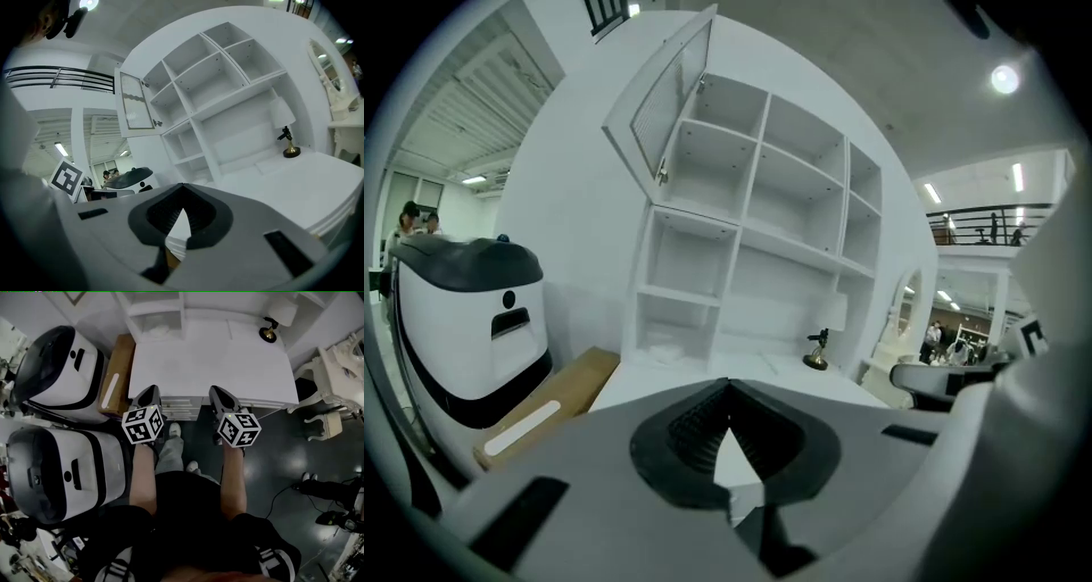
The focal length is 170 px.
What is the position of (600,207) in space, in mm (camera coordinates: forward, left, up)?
(663, 604, 401)

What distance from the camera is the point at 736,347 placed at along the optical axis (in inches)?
33.32

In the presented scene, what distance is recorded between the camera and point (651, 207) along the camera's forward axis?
46.0 centimetres

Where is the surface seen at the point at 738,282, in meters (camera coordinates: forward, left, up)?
(0.815, -0.051, 0.043)

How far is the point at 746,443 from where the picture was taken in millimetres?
85

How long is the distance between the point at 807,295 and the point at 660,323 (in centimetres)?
78.6

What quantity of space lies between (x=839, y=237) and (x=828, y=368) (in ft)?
2.208

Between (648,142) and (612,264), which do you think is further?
(612,264)

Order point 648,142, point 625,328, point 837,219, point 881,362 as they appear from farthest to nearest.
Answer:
point 881,362 > point 837,219 > point 625,328 > point 648,142

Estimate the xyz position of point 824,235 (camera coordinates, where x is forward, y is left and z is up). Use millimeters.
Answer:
(693, -437, 250)

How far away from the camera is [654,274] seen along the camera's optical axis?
0.699m

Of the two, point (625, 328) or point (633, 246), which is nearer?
point (625, 328)

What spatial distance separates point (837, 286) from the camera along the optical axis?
925 mm

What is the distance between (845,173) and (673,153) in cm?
72.5

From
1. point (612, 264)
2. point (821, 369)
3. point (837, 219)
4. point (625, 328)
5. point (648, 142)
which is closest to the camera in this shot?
point (648, 142)

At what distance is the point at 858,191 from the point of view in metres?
0.794

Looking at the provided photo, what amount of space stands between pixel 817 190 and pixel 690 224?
2.002ft

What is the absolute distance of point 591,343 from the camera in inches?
28.71

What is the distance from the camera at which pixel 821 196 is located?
725 mm

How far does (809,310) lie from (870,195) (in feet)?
2.496

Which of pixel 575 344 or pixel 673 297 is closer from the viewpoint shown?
pixel 673 297

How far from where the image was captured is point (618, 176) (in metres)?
0.657

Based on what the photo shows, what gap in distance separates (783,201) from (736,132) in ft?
1.389
